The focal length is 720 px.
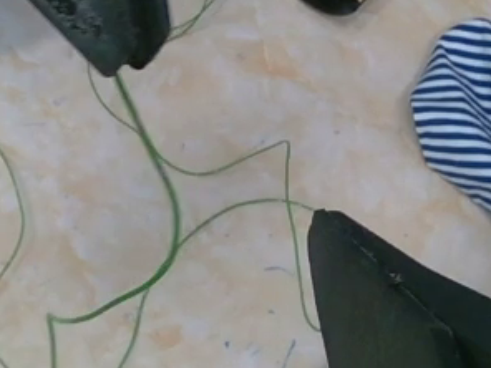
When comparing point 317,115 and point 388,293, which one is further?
point 317,115

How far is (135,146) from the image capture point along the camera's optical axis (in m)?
0.489

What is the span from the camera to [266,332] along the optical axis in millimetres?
470

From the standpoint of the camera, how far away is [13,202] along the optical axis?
46.3 cm

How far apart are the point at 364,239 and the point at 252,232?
1.189 feet

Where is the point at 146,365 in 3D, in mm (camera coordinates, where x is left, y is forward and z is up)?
(62, 451, -112)

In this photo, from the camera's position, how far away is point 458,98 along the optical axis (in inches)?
19.90

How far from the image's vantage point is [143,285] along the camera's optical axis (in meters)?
0.464

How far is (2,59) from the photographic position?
48.9cm

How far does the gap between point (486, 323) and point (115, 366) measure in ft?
1.264

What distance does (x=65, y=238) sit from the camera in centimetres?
46.3

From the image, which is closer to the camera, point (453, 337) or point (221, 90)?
point (453, 337)

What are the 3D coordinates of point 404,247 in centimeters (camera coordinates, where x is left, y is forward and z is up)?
(-10.5, 50.3, -4.2)

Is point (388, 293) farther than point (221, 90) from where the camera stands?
No

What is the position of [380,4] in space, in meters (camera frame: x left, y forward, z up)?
(-0.102, 0.554, 0.138)

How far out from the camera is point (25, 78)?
48.8 centimetres

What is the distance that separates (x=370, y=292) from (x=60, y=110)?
0.409m

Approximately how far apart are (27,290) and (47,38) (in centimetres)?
17.9

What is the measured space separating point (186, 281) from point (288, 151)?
11.5cm

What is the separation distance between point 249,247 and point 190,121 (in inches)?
3.79

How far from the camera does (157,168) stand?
1.597ft
